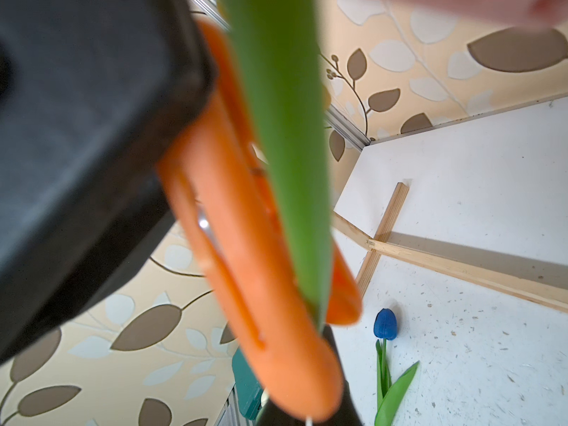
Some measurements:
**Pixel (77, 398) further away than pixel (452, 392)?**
Yes.

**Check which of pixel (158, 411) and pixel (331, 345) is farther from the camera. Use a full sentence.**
Checking pixel (158, 411) against pixel (331, 345), the farther from the camera turns out to be pixel (158, 411).

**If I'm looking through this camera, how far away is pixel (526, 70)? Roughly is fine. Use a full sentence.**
Pixel (526, 70) lies at roughly 12 inches from the camera.

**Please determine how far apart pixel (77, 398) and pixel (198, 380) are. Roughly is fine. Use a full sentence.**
Pixel (77, 398) and pixel (198, 380) are 10 inches apart.

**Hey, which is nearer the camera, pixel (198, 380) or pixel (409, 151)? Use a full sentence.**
Looking at pixel (198, 380) and pixel (409, 151), the camera sits closer to pixel (409, 151).

